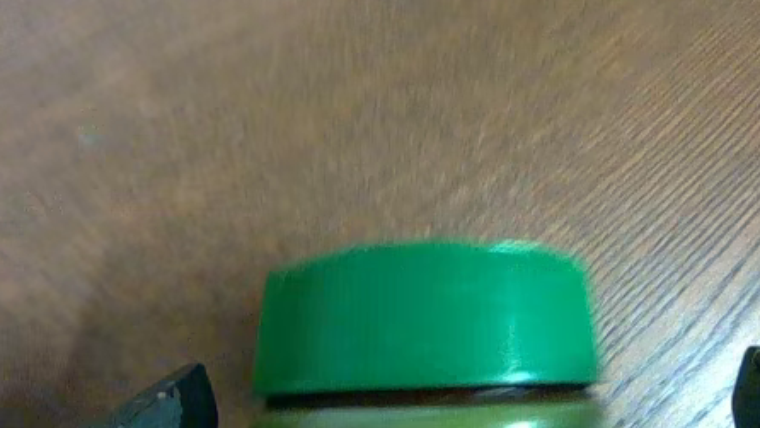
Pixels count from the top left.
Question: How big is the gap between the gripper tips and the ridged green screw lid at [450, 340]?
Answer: The ridged green screw lid at [450, 340] is 0.022 m away.

